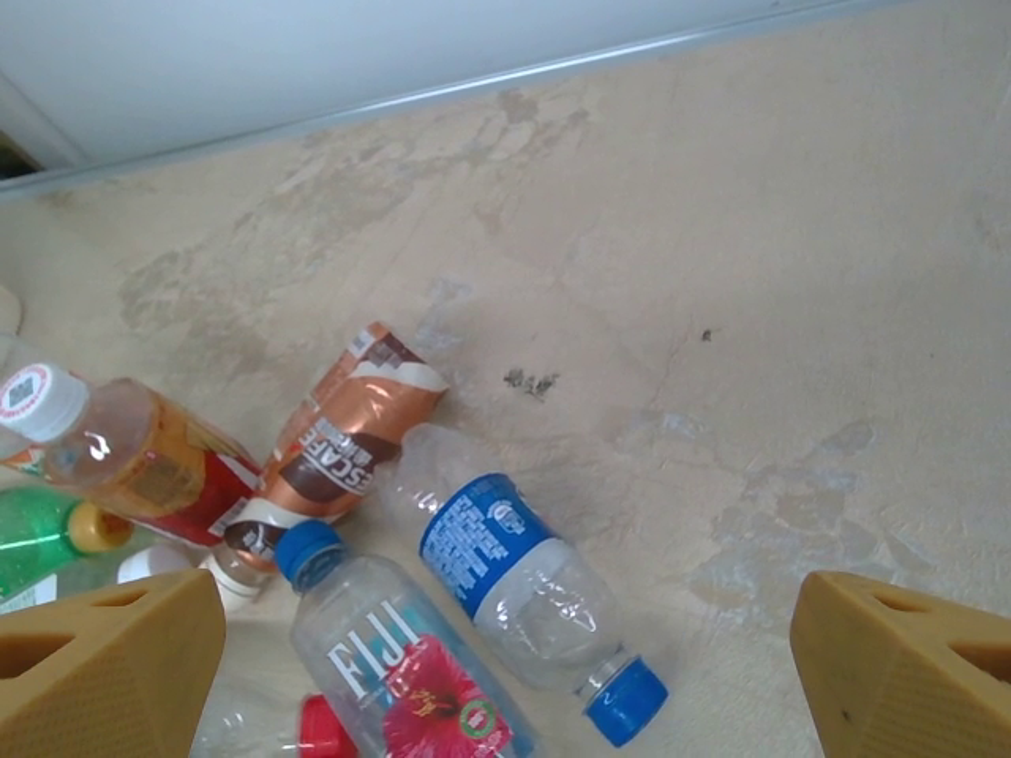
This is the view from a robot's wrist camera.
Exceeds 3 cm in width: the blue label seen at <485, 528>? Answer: Yep.
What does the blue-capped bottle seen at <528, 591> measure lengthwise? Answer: 14.8 cm.
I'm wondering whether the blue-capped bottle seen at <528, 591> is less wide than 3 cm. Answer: Nope.
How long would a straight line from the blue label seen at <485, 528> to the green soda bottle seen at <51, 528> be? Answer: 25.2 cm.
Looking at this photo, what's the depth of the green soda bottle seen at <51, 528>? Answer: 33.6 cm.
